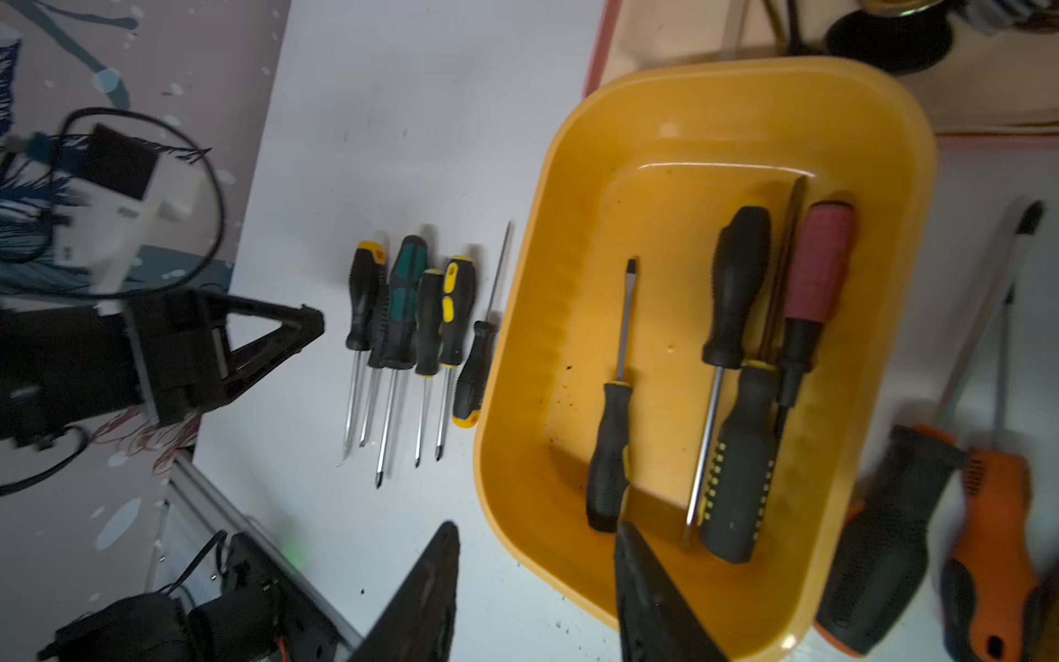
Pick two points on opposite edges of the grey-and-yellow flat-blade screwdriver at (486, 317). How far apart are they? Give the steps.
Actual size ≈ 15.1 cm
Edge pixels: (461, 427), (509, 222)
Apparent size = √((509 − 461)² + (427 − 222)²) = 211 px
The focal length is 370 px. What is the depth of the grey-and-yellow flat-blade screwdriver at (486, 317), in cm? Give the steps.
Distance = focal length × actual size / apparent size = 370 × 15.1 / 211 = 26.5 cm
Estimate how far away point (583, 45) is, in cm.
27.7
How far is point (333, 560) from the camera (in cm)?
35.5
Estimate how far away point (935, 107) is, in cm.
17.6
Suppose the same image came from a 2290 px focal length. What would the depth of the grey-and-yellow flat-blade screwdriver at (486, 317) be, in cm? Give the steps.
Distance = focal length × actual size / apparent size = 2290 × 15.1 / 211 = 163.9 cm
